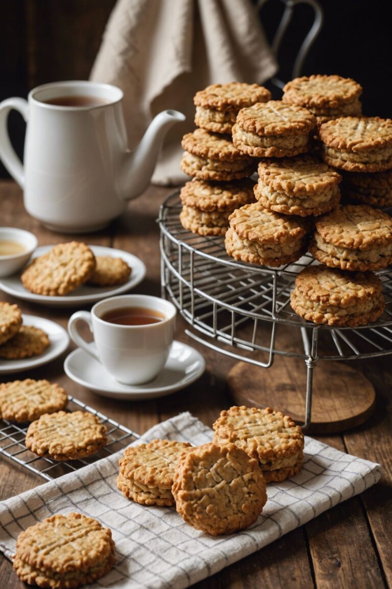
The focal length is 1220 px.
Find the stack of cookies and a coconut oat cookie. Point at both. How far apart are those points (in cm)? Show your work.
Stack of cookies: at (217, 158), depth ≈ 112.0 cm
Coconut oat cookie: at (218, 488), depth ≈ 94.2 cm
Gap across the image ≈ 27.4 cm
Depth gap = 112.0 − 94.2 = 17.8 cm
Total distance = √(gap across the image² + depth gap²) = √(27.4² + 17.8²) = 32.7 cm
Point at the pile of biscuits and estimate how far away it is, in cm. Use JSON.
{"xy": [216, 470], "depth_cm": 94.9}
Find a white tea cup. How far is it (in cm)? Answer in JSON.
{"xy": [127, 339], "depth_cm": 112.2}
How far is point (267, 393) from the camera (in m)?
1.156
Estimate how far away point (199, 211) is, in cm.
115.2
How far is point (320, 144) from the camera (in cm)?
109.5
